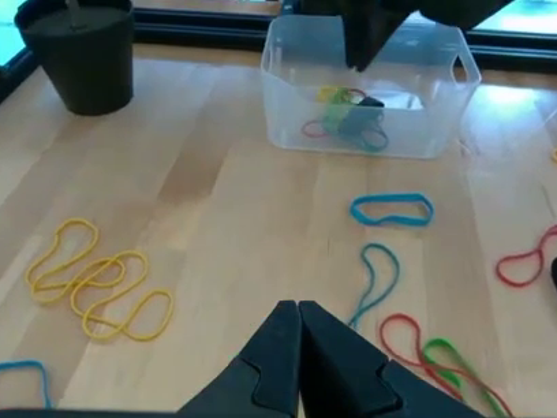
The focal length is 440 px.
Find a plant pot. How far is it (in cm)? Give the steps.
Position in the image: (82, 49)
Opposite edges: (34, 55), (131, 55)
Span in pixels = 131 - 34 = 97 px
Physical span ≈ 9.7 cm
Depth = focal length * physical span / span in pixels = 440 * 9.7 / 97 = 44.0 cm
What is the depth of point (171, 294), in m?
0.337
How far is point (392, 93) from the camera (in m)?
0.513
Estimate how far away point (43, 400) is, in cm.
28.4
